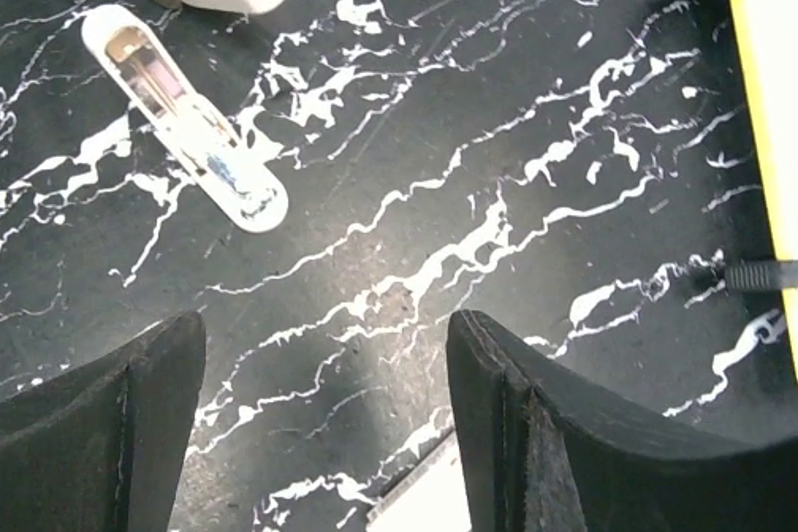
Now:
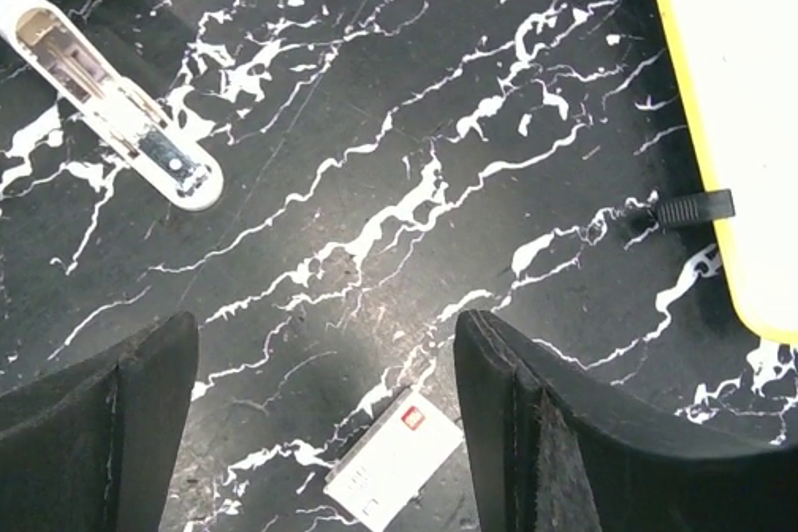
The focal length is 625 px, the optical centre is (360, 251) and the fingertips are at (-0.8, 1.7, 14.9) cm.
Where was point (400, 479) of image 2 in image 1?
[443, 524]
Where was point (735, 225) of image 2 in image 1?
out of view
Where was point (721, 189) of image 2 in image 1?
[795, 259]
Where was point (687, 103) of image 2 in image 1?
[764, 164]
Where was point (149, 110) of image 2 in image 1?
[221, 128]
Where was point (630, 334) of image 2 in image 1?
[685, 395]
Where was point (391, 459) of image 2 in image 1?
[436, 502]
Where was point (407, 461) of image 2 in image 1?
[452, 506]
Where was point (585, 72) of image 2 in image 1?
[658, 123]
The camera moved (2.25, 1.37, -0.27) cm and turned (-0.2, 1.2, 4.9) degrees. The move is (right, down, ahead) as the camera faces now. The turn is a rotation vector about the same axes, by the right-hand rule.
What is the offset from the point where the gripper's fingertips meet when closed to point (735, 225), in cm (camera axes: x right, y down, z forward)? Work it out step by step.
Same point in image 1: out of view, so can't triangulate
Depth by eye ≈ 27.9 cm
Right of the camera ≈ 16.9 cm
Down from the camera ≈ -1.2 cm
Offset = (right, down, depth) − fingertips = (16.9, -1.2, 27.9) − (-0.8, 1.7, 14.9) = (17.7, -2.9, 13.0) cm
Would the fingertips close on that exact spot? no
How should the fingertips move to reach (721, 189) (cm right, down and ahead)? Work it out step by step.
Same point in image 1: (795, 259)
Lens distortion: small
Without the rotation = (795, 259) rotated by (0.2, -1.2, -4.9) degrees = (775, 221)
Disparity in x = 775 − 721 = 54 px
Pixels from centre = 775 − 360 = 415 px
Depth = (focal length × move right − pixels from centre × move ahead) ÷ disparity = (625 × 2.25 − 415 × (-0.27)) ÷ 54 = (1406.25 − (-112.05)) ÷ 54 = 1518.3 ÷ 54 = 28.1 cm
Right of the camera ≈ 16.4 cm
Down from the camera ≈ -2.8 cm
Offset = (right, down, depth) − fingertips = (16.4, -2.8, 28.1) − (-0.8, 1.7, 14.9) = (17.2, -4.5, 13.2) cm
Would the fingertips close on that exact spot? no
